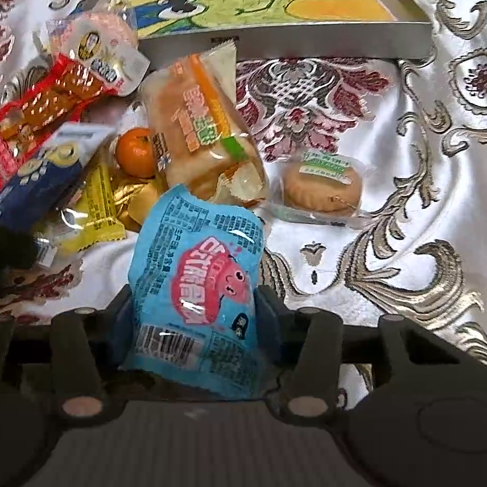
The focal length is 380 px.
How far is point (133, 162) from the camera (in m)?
0.252
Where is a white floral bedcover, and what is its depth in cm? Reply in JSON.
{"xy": [476, 205], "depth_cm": 18.0}
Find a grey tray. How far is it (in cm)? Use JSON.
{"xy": [295, 42], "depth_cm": 28.9}
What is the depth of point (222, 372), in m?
0.112
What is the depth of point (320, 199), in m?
0.207
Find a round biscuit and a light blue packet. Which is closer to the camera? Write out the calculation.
Round biscuit: pixel (322, 182), depth ≈ 21.1 cm
Light blue packet: pixel (198, 283), depth ≈ 12.8 cm
Depths: 12.8 < 21.1
Answer: light blue packet
